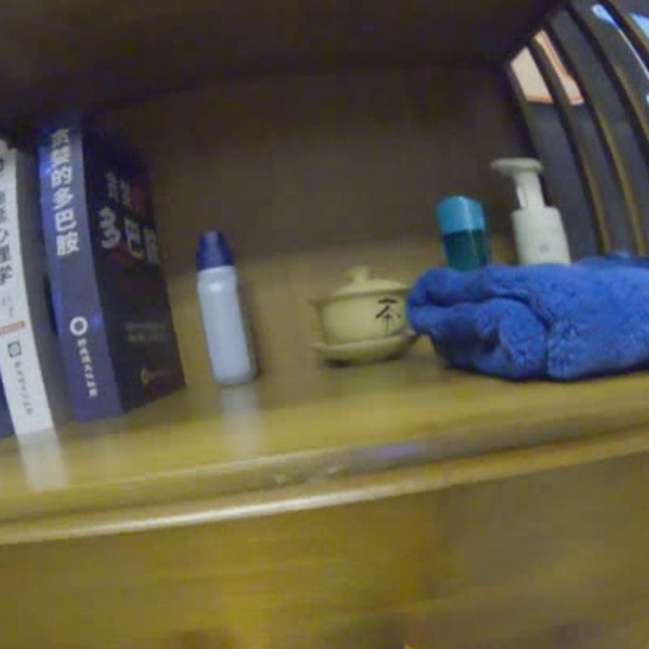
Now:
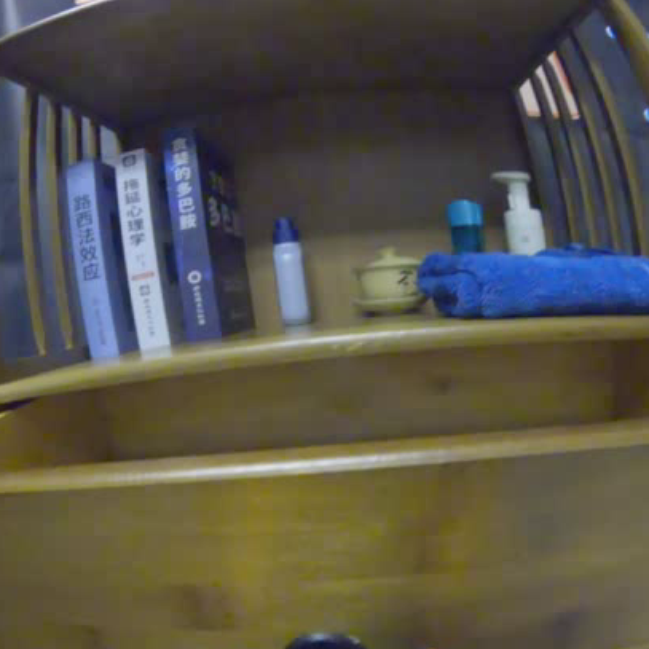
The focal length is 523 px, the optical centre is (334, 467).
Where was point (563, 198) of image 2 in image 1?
[589, 193]
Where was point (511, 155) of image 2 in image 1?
[508, 142]
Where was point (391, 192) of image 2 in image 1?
[356, 194]
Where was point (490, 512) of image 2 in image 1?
moved
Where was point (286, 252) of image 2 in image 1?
[215, 281]
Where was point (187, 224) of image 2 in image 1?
[67, 247]
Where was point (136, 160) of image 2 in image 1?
[4, 164]
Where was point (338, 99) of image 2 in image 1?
[283, 81]
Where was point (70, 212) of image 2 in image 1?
out of view
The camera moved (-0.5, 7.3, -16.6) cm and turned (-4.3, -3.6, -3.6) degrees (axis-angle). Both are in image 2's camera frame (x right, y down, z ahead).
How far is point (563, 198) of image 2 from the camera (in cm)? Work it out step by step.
Same point in image 1: (589, 193)
Lens distortion: too large to triangulate
Depth by eye ≈ 47.9 cm
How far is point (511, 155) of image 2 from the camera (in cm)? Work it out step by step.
Same point in image 1: (508, 142)
Lens distortion: too large to triangulate
Depth by eye ≈ 53.4 cm
